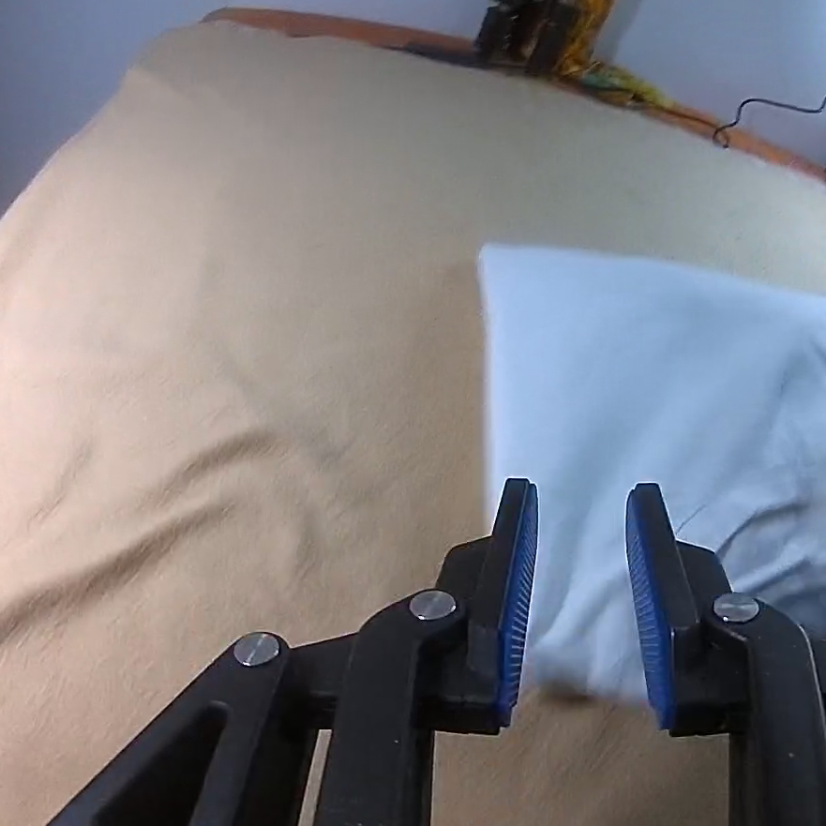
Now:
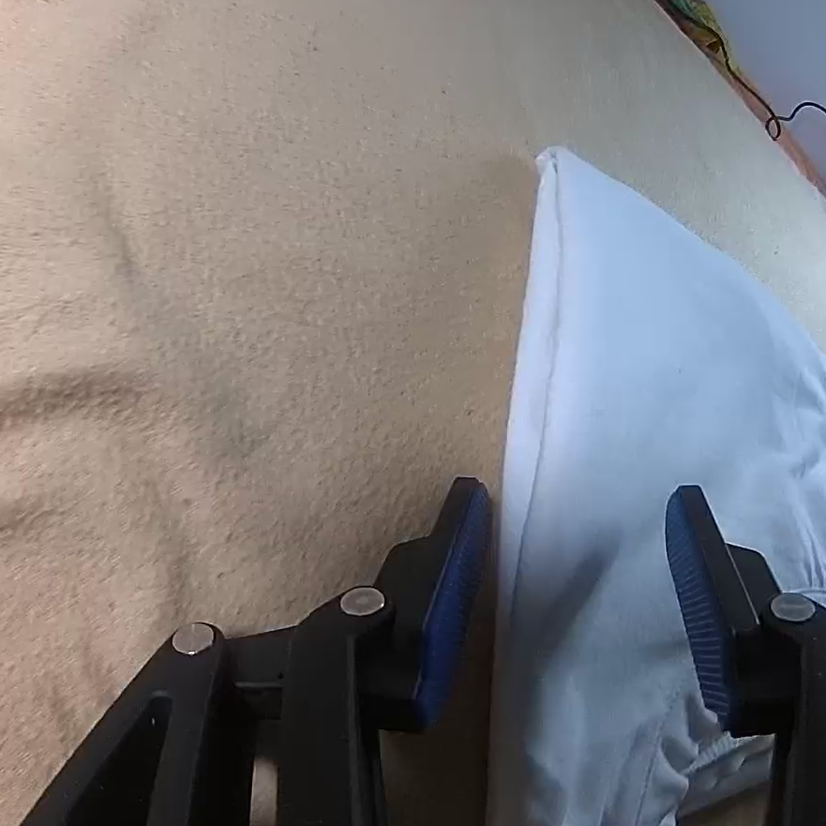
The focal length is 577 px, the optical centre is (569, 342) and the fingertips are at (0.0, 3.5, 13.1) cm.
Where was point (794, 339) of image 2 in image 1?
[765, 306]
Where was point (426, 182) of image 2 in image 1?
[405, 297]
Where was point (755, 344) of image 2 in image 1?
[718, 326]
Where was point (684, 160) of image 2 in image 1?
[619, 204]
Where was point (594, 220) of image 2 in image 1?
[521, 292]
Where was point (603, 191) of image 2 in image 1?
[528, 266]
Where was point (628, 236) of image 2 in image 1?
[558, 290]
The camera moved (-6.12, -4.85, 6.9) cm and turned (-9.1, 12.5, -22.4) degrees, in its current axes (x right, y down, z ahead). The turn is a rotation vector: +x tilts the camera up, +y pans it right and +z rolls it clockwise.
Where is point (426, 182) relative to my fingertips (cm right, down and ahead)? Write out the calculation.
In image 1: (405, 297)
Lens distortion: small
With the camera's turn undone = (405, 297) rotated by (9.1, -12.5, 22.4) degrees = (306, 103)
Disparity in x = 306 − 426 = -120 px
Pixels from centre = 306 − 569 = -263 px
Depth = (focal length × move right − pixels from centre × move ahead) / disparity = (577 × (-6.12) − (-263) × 6.9) / (-120) = (-3531.24 − (-1814.7)) / (-120) = -1716.54 / (-120) = 14.3 cm
Right of the camera ≈ -3.7 cm
Down from the camera ≈ -4.2 cm
From the fingertips = (right, down, depth) − fingertips = (-3.7, -4.2, 14.3) − (0.0, 3.5, 13.1) = (-3.7, -7.7, 1.2) cm
Would closing now pinch that exact spot? no
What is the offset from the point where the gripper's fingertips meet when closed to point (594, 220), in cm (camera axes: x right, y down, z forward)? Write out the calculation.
In image 1: (521, 292)
Lens distortion: small
With the camera's turn undone = (521, 292) rotated by (9.1, -12.5, 22.4) degrees = (433, 154)
Disparity in x = 433 − 594 = -161 px
Pixels from centre = 433 − 569 = -136 px
Depth = (focal length × move right − pixels from centre × move ahead) / disparity = (577 × (-6.12) − (-136) × 6.9) / (-161) = (-3531.24 − (-938.4)) / (-161) = -2592.84 / (-161) = 16.1 cm
Right of the camera = (x − centre x) × depth / focal length = (594 − 569) × 16.1 / 577 = 0.7 cm
Down from the camera = (y − centre y) × depth / focal length = (220 − 342) × 16.1 / 577 = -3.4 cm
From the fingertips = (right, down, depth) − fingertips = (0.7, -3.4, 16.1) − (0.0, 3.5, 13.1) = (0.7, -6.9, 3.0) cm
Would closing now pinch that exact spot? no
